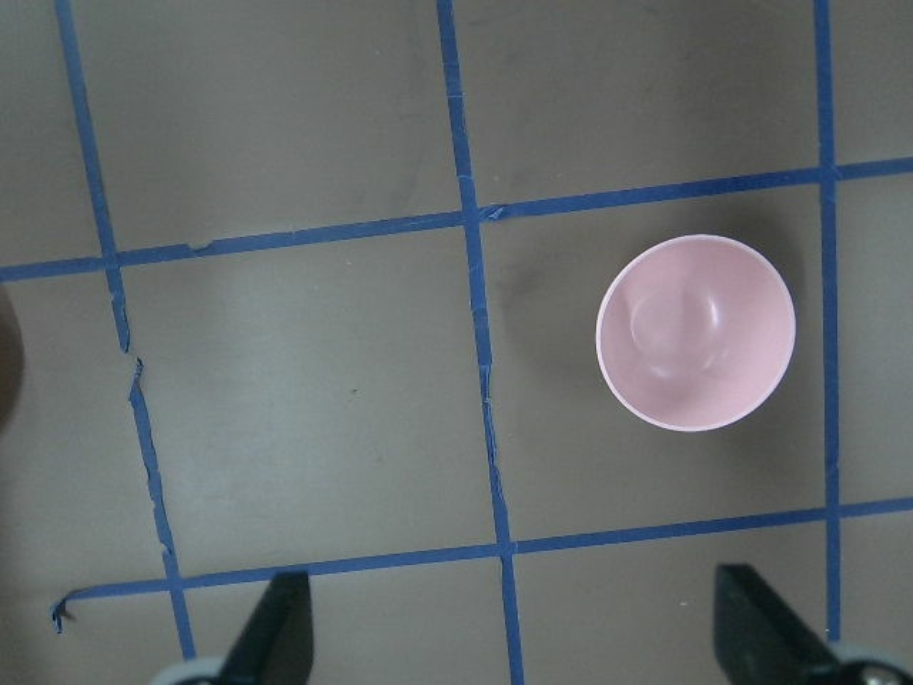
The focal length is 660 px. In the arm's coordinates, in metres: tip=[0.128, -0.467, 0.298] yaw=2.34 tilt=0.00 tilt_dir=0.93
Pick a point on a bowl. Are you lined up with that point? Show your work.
Bowl: pixel (695, 324)
Where the gripper would land: (480, 382)
Gap right in the image ≈ 0.144 m
Gap up in the image ≈ 0.037 m
Image right, in the arm's axes = (cos(yaw), sin(yaw)) = (cos(2.34), sin(2.34)) = (-0.696, 0.718)
Image up, in the arm's axes = (-sin(yaw), cos(yaw)) = (-0.718, -0.696)
Move = gap right · image right + gap up · image up = 0.144 · (-0.696, 0.718) + 0.037 · (-0.718, -0.696) = (-0.127, 0.078) m
Goal = tip + move = (0.128, -0.467) + (-0.127, 0.078) = (0.001, -0.389) m
Distance to move = √((-0.127)² + 0.078²) = 0.149 m
Lined up (within 0.02 m)? 0.149 ≥ 0.02, so no
